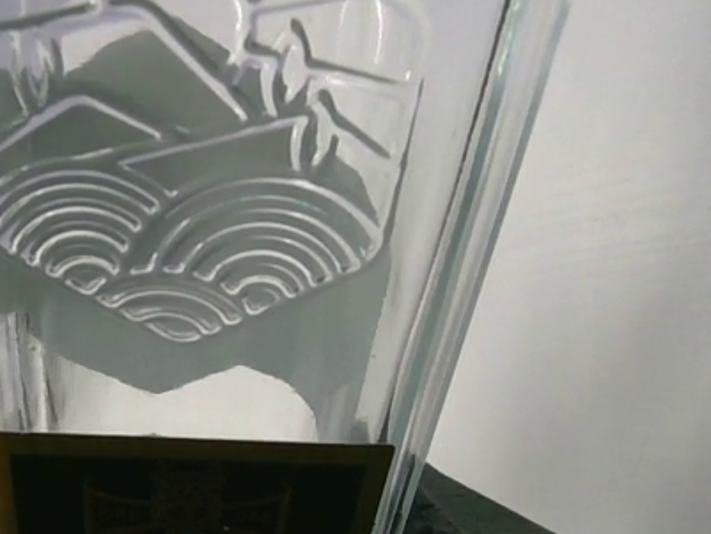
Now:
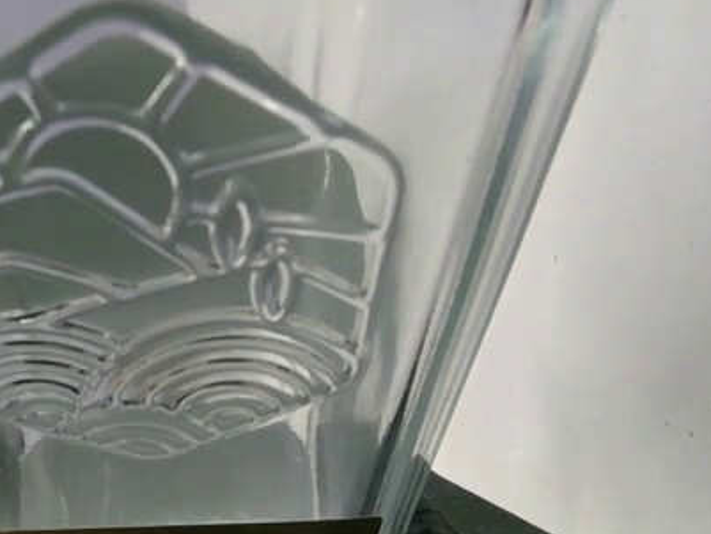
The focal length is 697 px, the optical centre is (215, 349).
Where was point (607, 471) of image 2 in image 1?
out of view
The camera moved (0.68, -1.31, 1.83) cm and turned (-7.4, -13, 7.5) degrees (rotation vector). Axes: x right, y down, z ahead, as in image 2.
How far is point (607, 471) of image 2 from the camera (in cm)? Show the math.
Same point in image 1: out of view, so can't triangulate
Depth ≈ 21.3 cm
